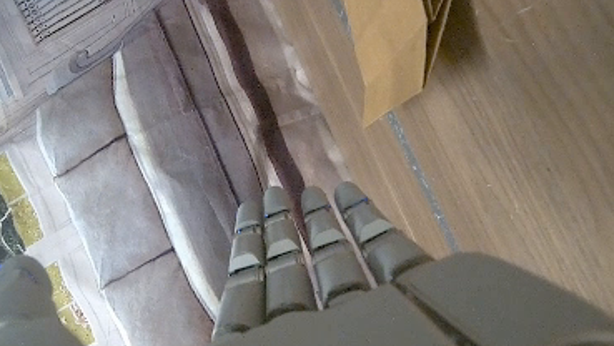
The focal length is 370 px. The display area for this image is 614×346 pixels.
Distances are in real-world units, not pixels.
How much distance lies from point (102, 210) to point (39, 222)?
0.121 m

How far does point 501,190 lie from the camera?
0.803 feet

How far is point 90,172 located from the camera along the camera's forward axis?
0.567 metres

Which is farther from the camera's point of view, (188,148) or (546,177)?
(188,148)

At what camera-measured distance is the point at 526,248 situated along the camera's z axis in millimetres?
241

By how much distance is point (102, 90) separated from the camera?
595 millimetres

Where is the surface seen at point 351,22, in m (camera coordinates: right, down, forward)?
(0.031, -0.104, 0.310)

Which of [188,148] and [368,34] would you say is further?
[188,148]

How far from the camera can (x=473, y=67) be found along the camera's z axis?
228 millimetres

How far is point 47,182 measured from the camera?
0.568m

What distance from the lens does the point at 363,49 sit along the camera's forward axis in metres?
0.297

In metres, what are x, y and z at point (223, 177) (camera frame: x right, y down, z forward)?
(-0.135, 0.007, 0.583)

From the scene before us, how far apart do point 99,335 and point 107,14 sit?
1.829 feet

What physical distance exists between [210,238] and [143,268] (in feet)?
0.386

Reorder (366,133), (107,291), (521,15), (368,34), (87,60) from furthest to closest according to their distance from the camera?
1. (87,60)
2. (107,291)
3. (366,133)
4. (368,34)
5. (521,15)

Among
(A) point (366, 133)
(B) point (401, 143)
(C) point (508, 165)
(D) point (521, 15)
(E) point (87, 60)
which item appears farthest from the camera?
(E) point (87, 60)

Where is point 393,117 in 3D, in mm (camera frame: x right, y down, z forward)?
(75, -44, 363)

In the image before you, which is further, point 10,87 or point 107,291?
point 10,87

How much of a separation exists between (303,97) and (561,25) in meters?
0.507

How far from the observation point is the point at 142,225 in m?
0.558

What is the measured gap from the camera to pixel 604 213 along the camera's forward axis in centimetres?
17.8

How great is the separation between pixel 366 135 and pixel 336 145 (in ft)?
0.560

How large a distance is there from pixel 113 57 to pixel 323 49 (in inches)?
14.62
